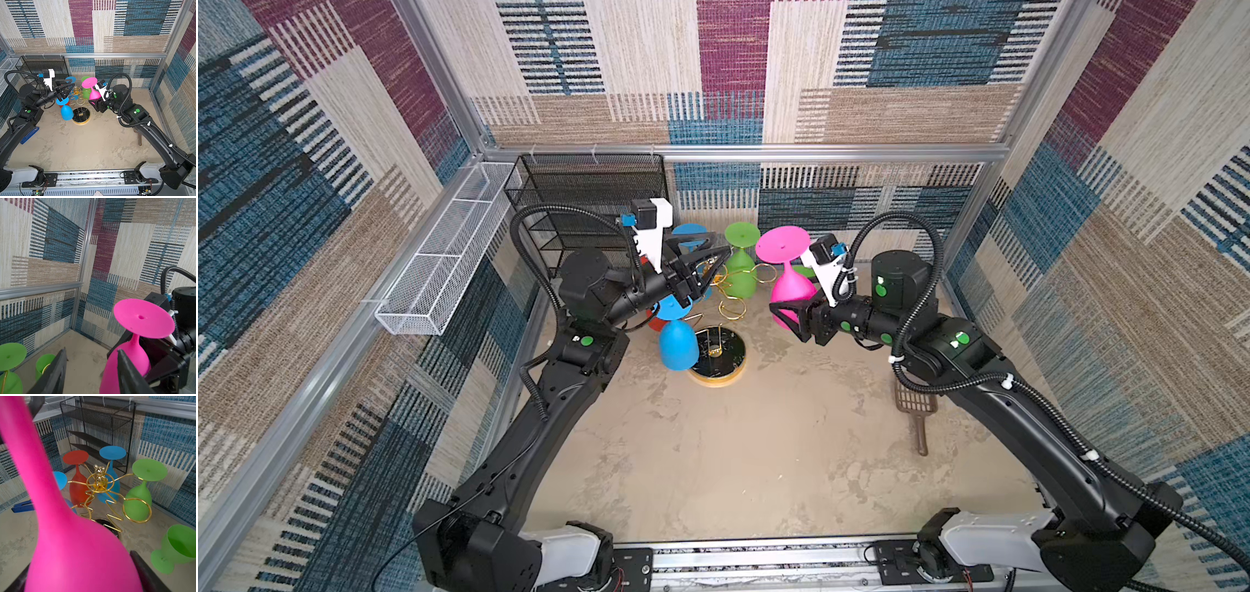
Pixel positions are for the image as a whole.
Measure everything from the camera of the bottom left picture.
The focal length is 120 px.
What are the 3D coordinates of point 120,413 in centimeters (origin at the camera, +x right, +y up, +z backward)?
(8.7, 30.2, -47.4)

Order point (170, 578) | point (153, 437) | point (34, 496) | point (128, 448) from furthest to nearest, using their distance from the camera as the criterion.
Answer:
point (128, 448) → point (153, 437) → point (170, 578) → point (34, 496)

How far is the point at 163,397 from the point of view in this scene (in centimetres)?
39.5

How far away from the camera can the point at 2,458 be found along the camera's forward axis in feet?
1.776

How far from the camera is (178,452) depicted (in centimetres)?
45.5

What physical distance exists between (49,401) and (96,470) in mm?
539

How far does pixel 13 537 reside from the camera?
49.8cm

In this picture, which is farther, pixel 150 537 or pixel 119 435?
pixel 119 435

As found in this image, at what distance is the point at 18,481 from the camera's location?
64.7cm

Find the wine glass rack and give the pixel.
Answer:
(100, 480)

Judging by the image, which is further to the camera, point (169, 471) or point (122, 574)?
point (169, 471)

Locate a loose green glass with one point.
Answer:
[182,548]

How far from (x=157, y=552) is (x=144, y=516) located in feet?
0.625

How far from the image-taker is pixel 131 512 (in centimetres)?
35.8

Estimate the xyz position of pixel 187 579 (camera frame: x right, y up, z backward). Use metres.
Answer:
(0.286, -0.258, -0.407)

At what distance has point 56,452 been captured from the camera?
0.740 m

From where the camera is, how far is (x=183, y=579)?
40.6 cm

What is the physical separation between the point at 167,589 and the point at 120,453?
1.029 feet
